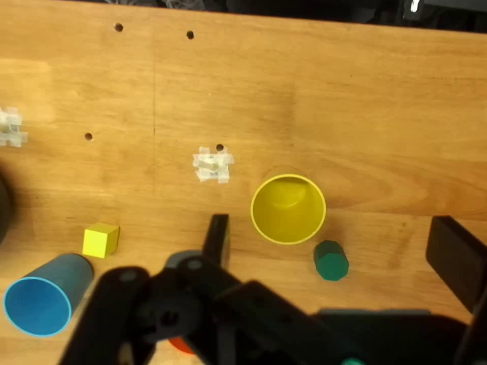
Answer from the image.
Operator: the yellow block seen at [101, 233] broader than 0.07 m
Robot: no
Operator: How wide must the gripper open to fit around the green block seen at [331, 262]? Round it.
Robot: roughly 0.04 m
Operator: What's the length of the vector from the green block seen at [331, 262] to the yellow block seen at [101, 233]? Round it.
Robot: roughly 0.28 m
